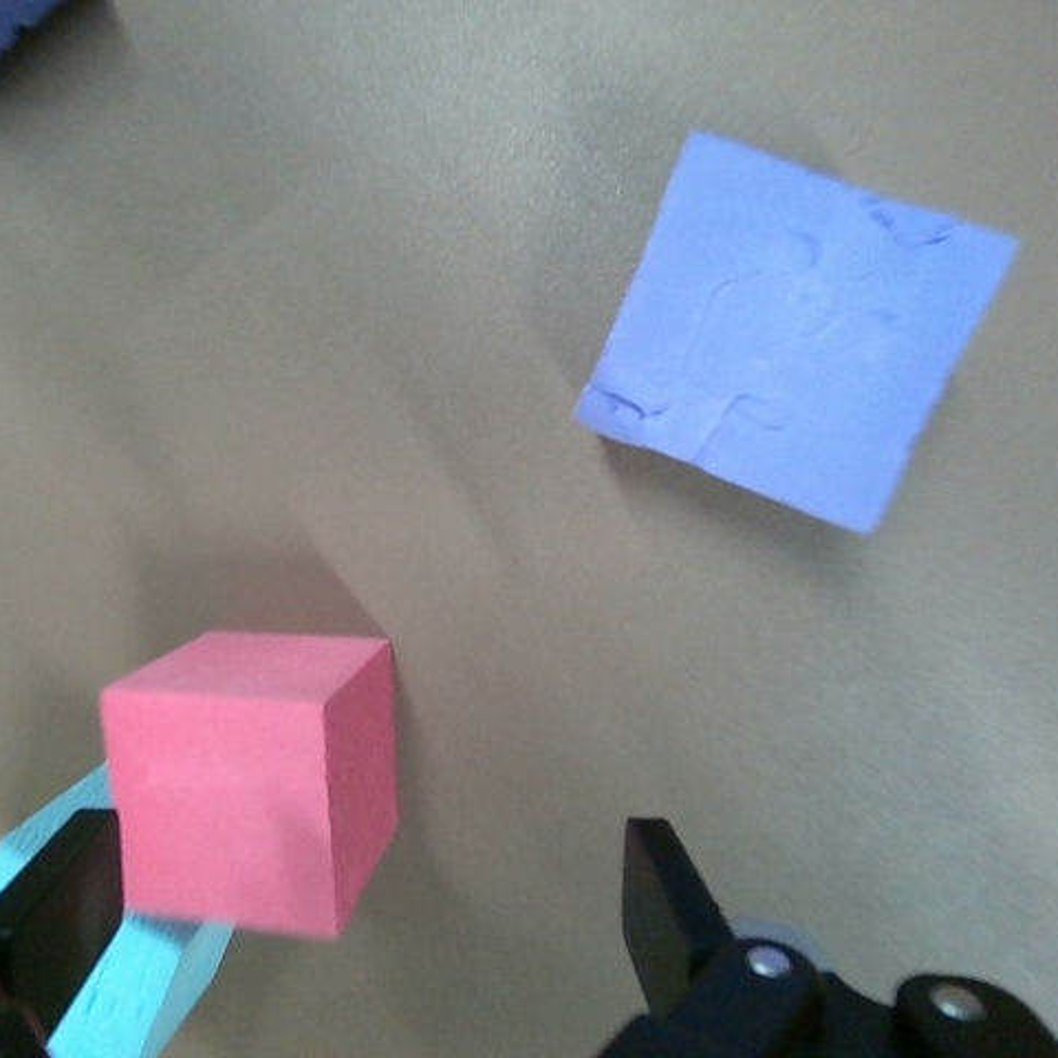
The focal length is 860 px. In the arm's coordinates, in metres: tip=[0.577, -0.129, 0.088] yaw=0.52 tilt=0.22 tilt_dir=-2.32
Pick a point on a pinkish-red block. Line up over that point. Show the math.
Pinkish-red block: at (252, 743)
Going straight down, the gripper lands at: (458, 701)
Gap right in the picture ≈ -0.039 m
Gap up in the picture ≈ 0.008 m, ignoring height (the point only appears below the landing spot because of the viewpoint)
Picture right, in the arm's axes = (cos(yaw), sin(yaw)) = (cos(0.52), sin(0.52)) = (0.868, 0.497)
Picture up, in the arm's axes = (-sin(yaw), cos(yaw)) = (-0.497, 0.868)
Move = gap right × picture right + gap up × picture up = -0.039 × (0.868, 0.497) + 0.008 × (-0.497, 0.868) = (-0.038, -0.012) m
Goal = tip + move = (0.577, -0.129) + (-0.038, -0.012) = (0.539, -0.141) m
Length of the move = √((-0.038)² + (-0.012)²) = 0.040 m
Lined up before moving (within 0.02 m)? 0.040 ≥ 0.02, so no
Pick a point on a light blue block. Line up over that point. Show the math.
Light blue block: at (801, 314)
Going straight down, the gripper lands at: (458, 701)
Gap right in the picture ≈ 0.078 m
Gap up in the picture ≈ 0.102 m
Picture right, in the arm's axes = (cos(yaw), sin(yaw)) = (cos(0.52), sin(0.52)) = (0.868, 0.497)
Picture up, in the arm's axes = (-sin(yaw), cos(yaw)) = (-0.497, 0.868)
Move = gap right × picture right + gap up × picture up = 0.078 × (0.868, 0.497) + 0.102 × (-0.497, 0.868) = (0.017, 0.127) m
Goal = tip + move = (0.577, -0.129) + (0.017, 0.127) = (0.594, -0.002) m
Length of the move = √(0.017² + 0.127²) = 0.128 m
Lined up before moving (within 0.02 m)? 0.128 ≥ 0.02, so no
